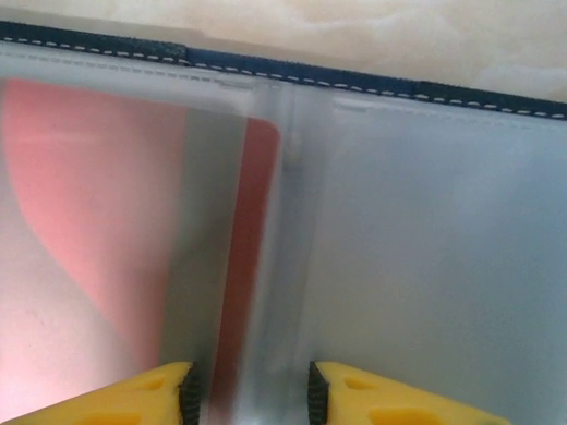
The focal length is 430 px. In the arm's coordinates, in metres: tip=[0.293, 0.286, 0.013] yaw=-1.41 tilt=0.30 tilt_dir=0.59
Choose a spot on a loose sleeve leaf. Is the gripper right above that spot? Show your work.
Loose sleeve leaf: at (201, 265)
Spot straight below the gripper: (256, 382)
Error right in the image ≈ -0.011 m
Error up in the image ≈ 0.027 m
Image right, in the arm's axes = (cos(yaw), sin(yaw)) = (cos(-1.41), sin(-1.41)) = (0.160, -0.987)
Image up, in the arm's axes = (-sin(yaw), cos(yaw)) = (0.987, 0.160)
Move = error right · image right + error up · image up = -0.011 · (0.160, -0.987) + 0.027 · (0.987, 0.160) = (0.025, 0.015) m
Target = tip + move = (0.293, 0.286) + (0.025, 0.015) = (0.318, 0.301) m
Length of the move = √(0.025² + 0.015²) = 0.029 m
Lined up (within 0.02 m)? 0.029 ≥ 0.02, so no
